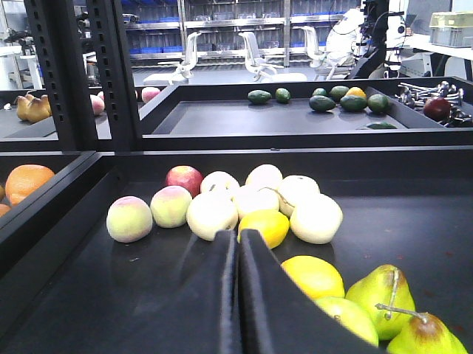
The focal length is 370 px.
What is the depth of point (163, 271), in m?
0.553
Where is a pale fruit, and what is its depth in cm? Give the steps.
Location: (171, 200)
Edges: (171, 186), (171, 227)
Size in pixels = 227 − 186 = 41 px
Physical size ≈ 7.6 cm
Distance from the camera = focal length × physical size ÷ size in pixels = 370 × 7.6 ÷ 41 = 68.6 cm
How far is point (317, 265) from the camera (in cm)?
45.7
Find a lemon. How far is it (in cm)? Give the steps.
Location: (271, 223)
Edges: (241, 219), (286, 233)
Size in pixels = √((286 − 241)² + (233 − 219)²) = 47 px
Physical size ≈ 7.5 cm
Distance from the camera = focal length × physical size ÷ size in pixels = 370 × 7.5 ÷ 47 = 59.0 cm
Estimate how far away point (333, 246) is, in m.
0.587
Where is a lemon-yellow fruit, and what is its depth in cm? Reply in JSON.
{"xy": [355, 91], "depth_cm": 136.4}
